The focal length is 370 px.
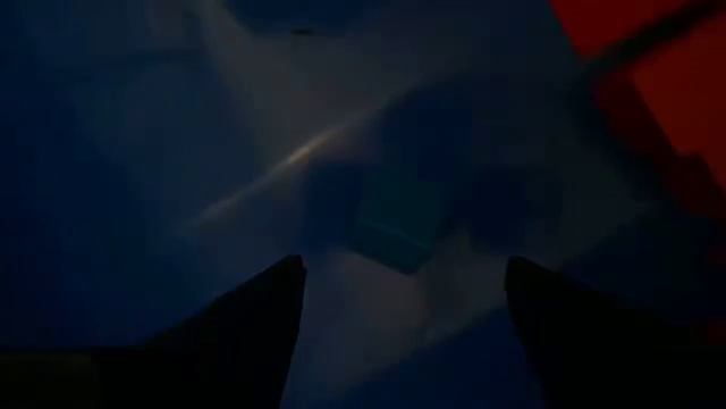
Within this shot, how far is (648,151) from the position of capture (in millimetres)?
133

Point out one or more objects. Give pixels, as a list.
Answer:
- dim bluish block (397, 223)

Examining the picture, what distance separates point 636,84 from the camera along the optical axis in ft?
0.38

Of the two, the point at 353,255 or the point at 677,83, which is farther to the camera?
the point at 353,255

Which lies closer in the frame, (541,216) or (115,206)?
(541,216)

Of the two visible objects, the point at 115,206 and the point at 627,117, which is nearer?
the point at 627,117

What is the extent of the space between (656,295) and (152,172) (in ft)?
0.72

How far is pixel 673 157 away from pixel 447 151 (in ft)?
0.25

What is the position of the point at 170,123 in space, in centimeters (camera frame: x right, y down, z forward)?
(-8.6, -3.7, 16.3)

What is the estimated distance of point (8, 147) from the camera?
0.585ft

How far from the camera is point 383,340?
0.17 metres

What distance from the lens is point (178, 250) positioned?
174 millimetres

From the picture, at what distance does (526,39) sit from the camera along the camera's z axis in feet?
0.45

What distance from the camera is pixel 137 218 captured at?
17.4 centimetres

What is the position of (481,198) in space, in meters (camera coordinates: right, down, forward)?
(0.047, -0.003, 0.149)

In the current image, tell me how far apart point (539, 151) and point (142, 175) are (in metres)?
0.17

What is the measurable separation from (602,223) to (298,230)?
0.12 metres

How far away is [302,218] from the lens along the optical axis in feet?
0.53
